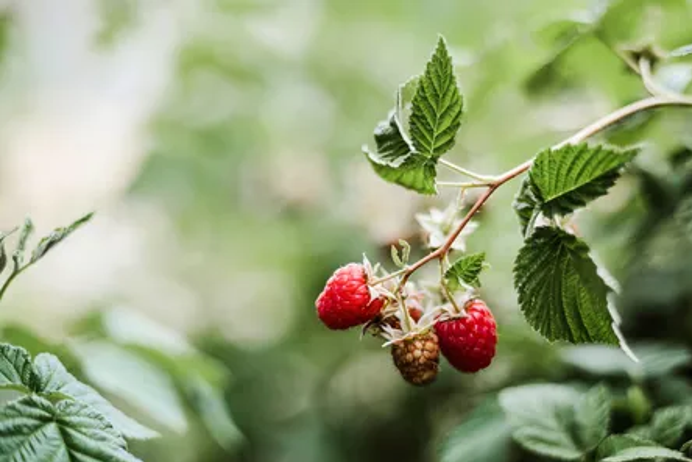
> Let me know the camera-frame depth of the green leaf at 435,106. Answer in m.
0.309 m from the camera.
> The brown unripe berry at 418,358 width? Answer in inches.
Maybe 0.5 in.
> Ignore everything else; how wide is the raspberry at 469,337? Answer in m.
Maybe 0.017 m.
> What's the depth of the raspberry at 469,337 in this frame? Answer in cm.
It's roughly 32.0 cm from the lens.
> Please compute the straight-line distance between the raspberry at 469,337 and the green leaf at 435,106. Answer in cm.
Around 6.2 cm, point to point.
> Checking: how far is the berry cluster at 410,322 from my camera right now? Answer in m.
It's about 0.321 m away.
